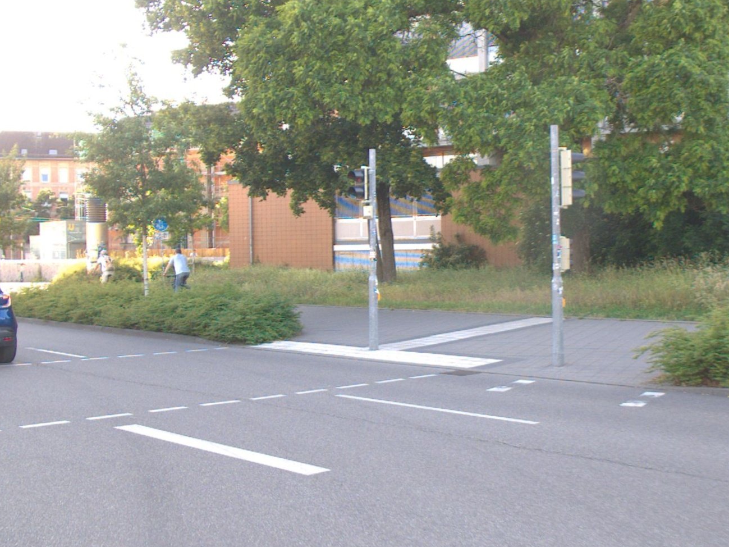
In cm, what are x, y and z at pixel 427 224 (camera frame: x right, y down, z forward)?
(287, -212, 4069)

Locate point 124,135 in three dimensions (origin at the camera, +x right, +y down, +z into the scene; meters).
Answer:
(-5.70, -3.13, 21.88)

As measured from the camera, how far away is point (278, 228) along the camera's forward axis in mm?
44926

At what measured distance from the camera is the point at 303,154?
2607 cm

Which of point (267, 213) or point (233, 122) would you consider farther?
point (267, 213)

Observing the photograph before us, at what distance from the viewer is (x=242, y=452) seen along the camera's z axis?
7814mm

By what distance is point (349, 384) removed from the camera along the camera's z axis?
1222 centimetres

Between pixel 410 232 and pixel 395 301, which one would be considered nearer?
pixel 395 301

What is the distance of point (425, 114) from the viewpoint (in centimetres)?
2193

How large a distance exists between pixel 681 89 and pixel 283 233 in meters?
26.4

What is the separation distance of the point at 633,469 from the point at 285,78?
16.8 metres

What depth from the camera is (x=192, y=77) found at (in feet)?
94.5

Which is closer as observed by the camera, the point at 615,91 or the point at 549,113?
the point at 549,113

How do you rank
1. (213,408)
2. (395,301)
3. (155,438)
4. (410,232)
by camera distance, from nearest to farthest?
1. (155,438)
2. (213,408)
3. (395,301)
4. (410,232)

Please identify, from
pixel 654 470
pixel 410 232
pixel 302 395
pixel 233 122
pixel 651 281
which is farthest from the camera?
pixel 410 232

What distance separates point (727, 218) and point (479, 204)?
346 inches

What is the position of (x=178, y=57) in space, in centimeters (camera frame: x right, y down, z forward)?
(-571, -635, 2815)

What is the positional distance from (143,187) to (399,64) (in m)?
6.90

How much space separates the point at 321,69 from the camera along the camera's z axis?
2175 cm

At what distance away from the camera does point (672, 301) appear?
19.6 m

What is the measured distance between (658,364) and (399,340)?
286 inches

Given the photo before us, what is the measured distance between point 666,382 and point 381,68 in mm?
12376

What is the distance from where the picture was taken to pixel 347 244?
43023 mm
